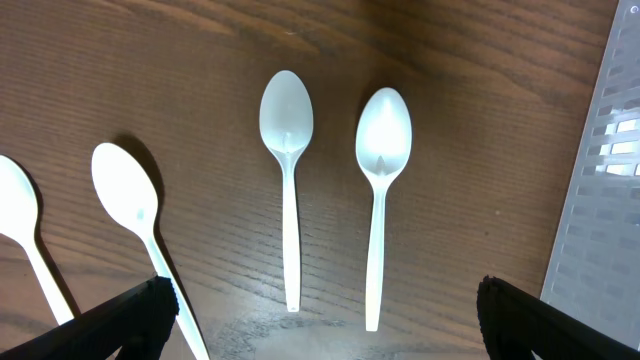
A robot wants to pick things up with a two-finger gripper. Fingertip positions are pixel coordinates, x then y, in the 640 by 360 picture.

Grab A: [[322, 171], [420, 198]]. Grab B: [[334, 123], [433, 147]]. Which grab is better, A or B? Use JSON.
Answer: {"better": "B", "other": "slips"}

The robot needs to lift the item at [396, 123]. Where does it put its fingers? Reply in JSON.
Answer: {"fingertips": [[339, 140], [424, 142]]}

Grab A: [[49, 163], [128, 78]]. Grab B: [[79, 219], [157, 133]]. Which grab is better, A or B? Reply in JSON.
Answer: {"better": "B", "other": "misses"}

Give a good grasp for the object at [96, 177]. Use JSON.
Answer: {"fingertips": [[101, 221], [162, 160]]}

